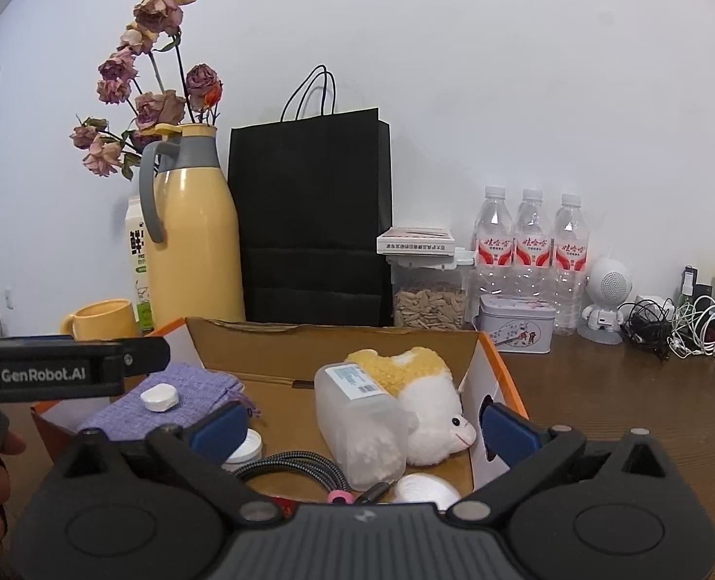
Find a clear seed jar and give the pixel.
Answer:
(430, 298)

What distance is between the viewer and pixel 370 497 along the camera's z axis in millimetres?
199

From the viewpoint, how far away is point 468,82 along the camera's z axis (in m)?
0.509

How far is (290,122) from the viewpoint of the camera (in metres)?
0.499

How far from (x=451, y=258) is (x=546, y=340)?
17.6cm

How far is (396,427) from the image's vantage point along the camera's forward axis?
0.709ft

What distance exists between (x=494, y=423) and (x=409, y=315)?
0.373 m

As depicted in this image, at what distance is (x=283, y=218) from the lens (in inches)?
20.73

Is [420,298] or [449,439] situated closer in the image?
[449,439]

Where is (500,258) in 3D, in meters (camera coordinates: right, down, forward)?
(0.212, -0.049, 0.512)

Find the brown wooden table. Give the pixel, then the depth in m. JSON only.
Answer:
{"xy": [609, 396], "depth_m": 0.319}

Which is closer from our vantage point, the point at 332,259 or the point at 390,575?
the point at 390,575

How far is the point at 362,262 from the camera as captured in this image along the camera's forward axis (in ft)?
1.642

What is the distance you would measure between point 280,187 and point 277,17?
0.386m

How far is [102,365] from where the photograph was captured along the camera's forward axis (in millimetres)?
118

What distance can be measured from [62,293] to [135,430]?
1.033 meters

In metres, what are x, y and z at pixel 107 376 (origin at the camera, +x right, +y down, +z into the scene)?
(-0.102, 0.033, 0.118)

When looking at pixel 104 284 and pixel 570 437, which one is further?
pixel 104 284

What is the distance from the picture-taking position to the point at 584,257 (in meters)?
0.476
